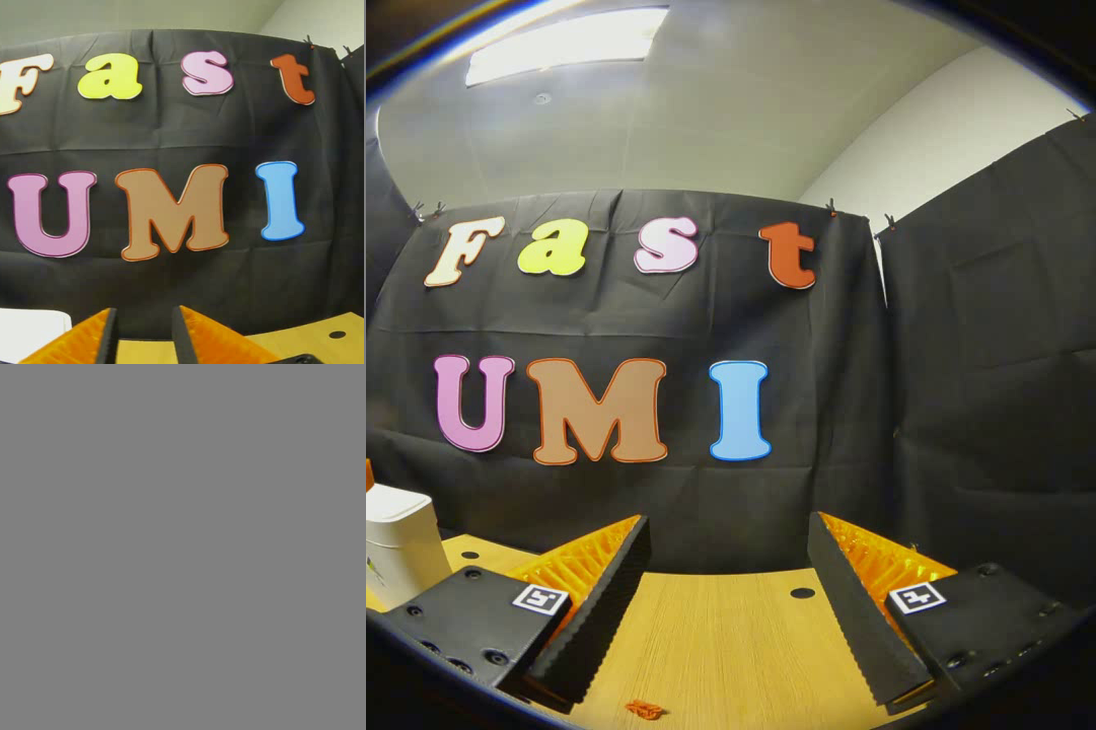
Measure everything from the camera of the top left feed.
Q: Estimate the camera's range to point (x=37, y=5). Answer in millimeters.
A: About 1292 mm
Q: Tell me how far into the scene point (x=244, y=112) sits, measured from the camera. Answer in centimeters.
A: About 79.8 cm
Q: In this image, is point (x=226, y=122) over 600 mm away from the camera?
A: Yes
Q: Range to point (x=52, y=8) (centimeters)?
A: About 138.2 cm
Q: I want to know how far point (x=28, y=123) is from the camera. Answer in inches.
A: About 29.0 in
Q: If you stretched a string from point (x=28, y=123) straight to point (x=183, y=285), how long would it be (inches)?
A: About 30.5 in
